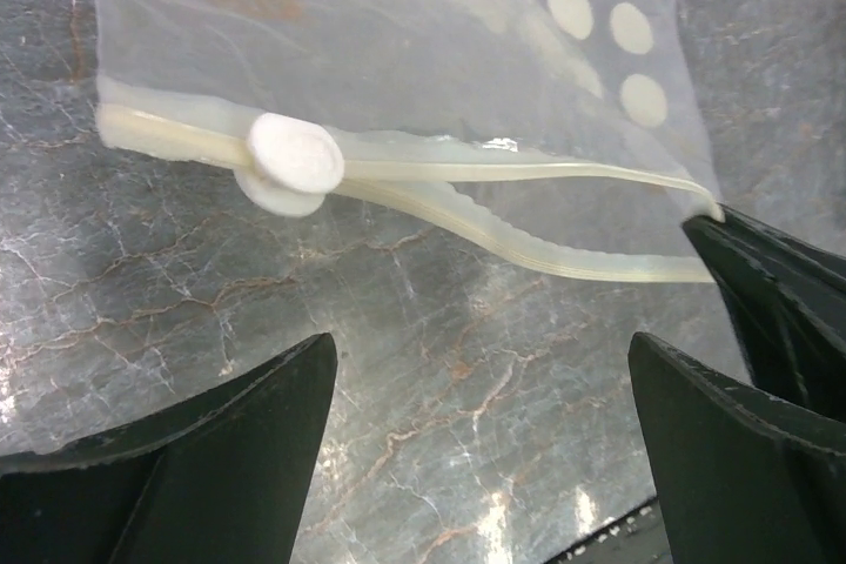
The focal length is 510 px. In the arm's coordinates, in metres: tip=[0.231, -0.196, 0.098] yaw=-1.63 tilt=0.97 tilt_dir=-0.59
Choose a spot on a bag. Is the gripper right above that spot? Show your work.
Bag: pixel (492, 114)
Going straight down, the gripper lands at: (364, 312)
Error right in the image ≈ 0.068 m
Error up in the image ≈ 0.091 m
Image right, in the arm's axes = (cos(yaw), sin(yaw)) = (cos(-1.63), sin(-1.63)) = (-0.059, -0.998)
Image up, in the arm's axes = (-sin(yaw), cos(yaw)) = (0.998, -0.059)
Move = error right × image right + error up × image up = 0.068 × (-0.059, -0.998) + 0.091 × (0.998, -0.059) = (0.087, -0.073) m
New position = tip + move = (0.231, -0.196) + (0.087, -0.073) = (0.318, -0.269) m
Distance to move = √(0.087² + (-0.073)²) = 0.114 m
Lined up (within 0.02 m)? 0.114 ≥ 0.02, so no
